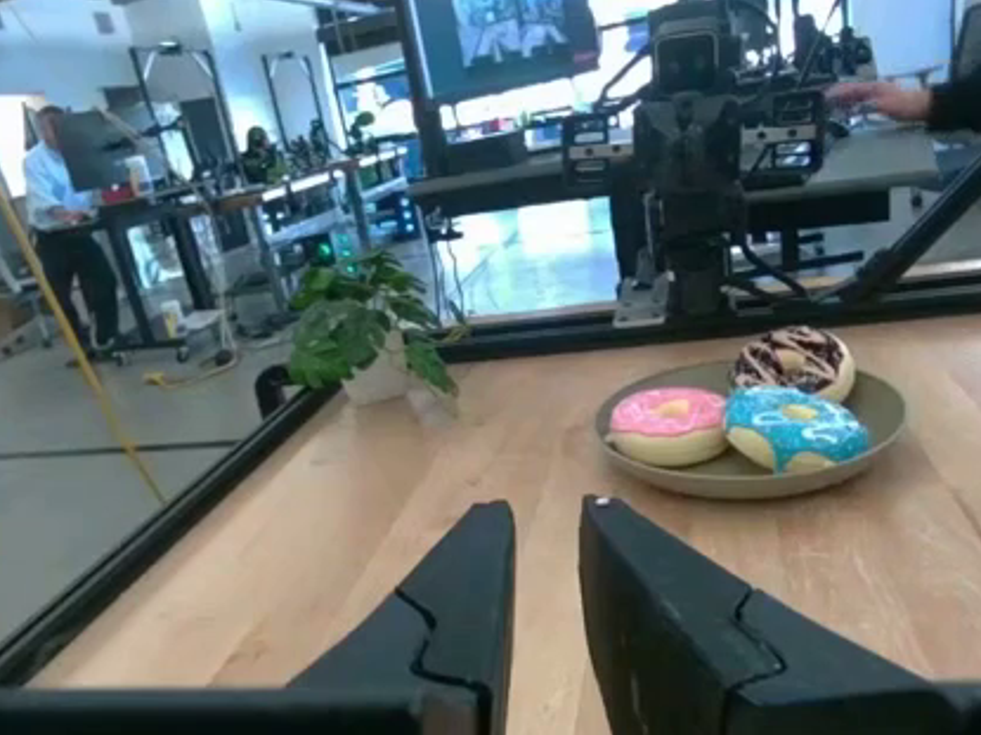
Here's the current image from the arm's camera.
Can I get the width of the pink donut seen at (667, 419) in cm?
7.0 cm
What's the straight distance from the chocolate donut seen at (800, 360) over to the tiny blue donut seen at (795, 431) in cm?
10.7 cm
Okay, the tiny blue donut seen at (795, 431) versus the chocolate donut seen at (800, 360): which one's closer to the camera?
the tiny blue donut
